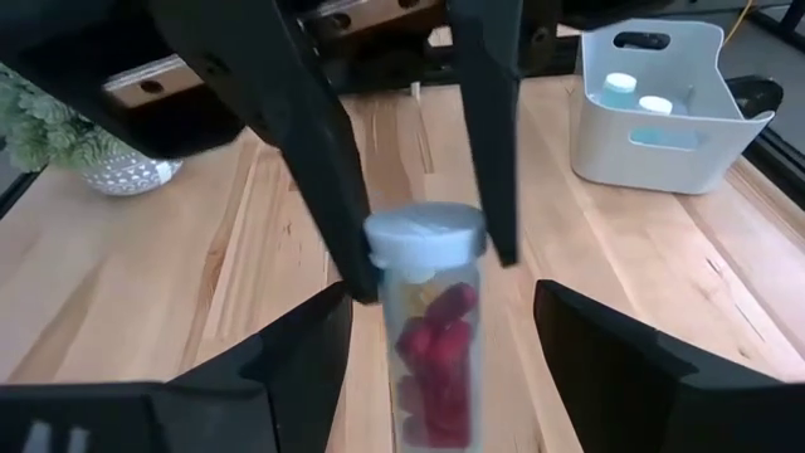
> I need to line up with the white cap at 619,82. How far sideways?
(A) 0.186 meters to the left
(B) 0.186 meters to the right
(B) 0.186 meters to the right
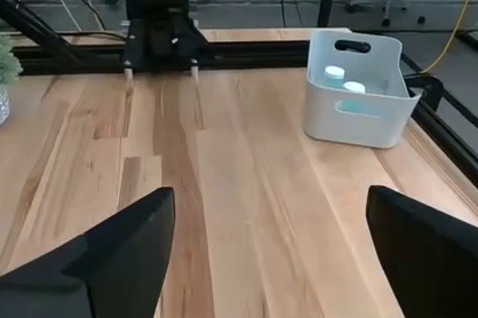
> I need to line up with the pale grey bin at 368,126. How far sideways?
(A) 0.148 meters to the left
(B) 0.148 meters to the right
(B) 0.148 meters to the right
